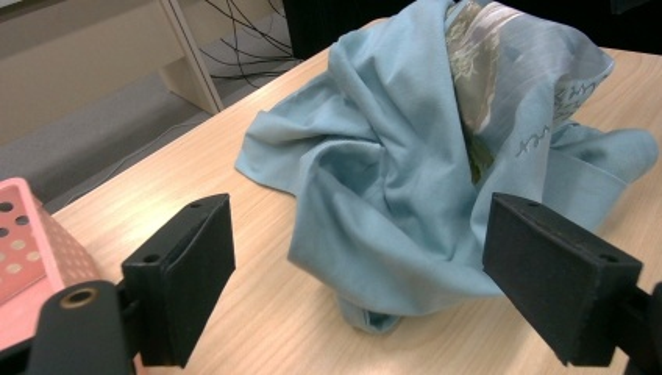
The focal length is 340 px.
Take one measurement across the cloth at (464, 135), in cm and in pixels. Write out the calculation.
Physical size ~ 18.3 cm
Edges: (289, 258), (592, 46)
Apparent size = sqrt((592 - 289)**2 + (258 - 46)**2) = 370 px
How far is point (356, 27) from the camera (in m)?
1.44
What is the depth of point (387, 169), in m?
0.24
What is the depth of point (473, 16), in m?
0.19
